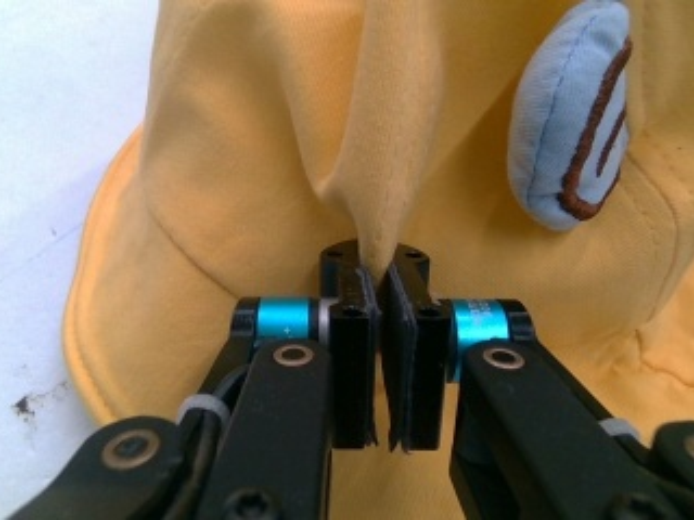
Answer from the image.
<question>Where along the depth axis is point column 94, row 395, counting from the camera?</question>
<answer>114 millimetres</answer>
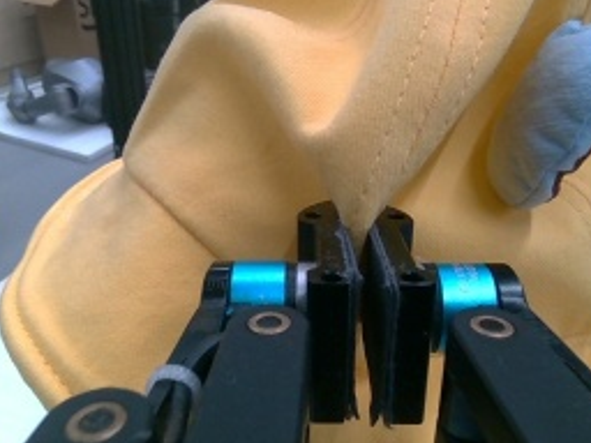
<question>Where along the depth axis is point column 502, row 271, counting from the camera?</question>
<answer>84 millimetres</answer>
